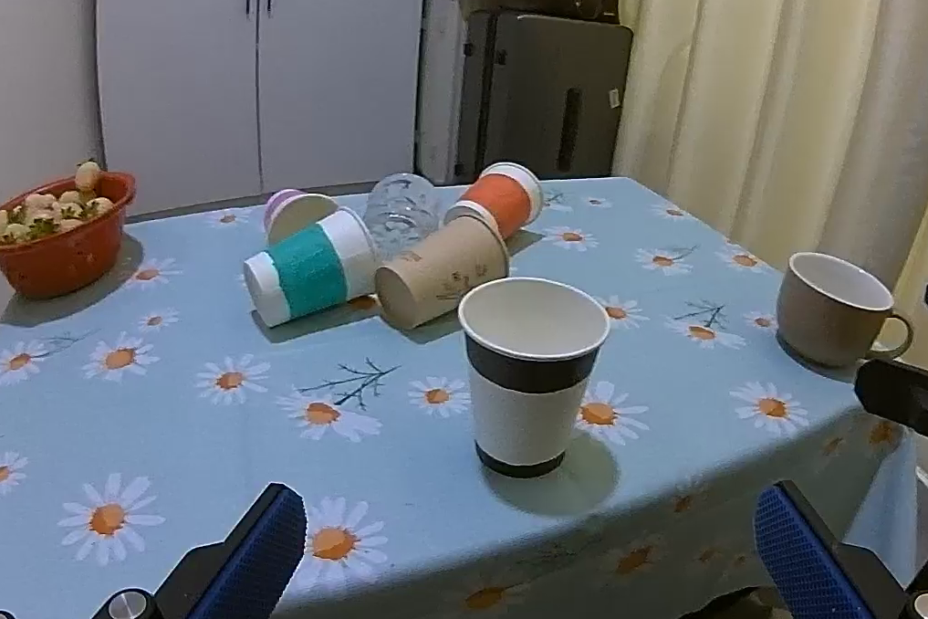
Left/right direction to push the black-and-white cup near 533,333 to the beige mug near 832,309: right.
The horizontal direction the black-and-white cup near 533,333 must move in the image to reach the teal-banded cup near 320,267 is left.
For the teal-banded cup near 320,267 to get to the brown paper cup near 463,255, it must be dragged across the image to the right.
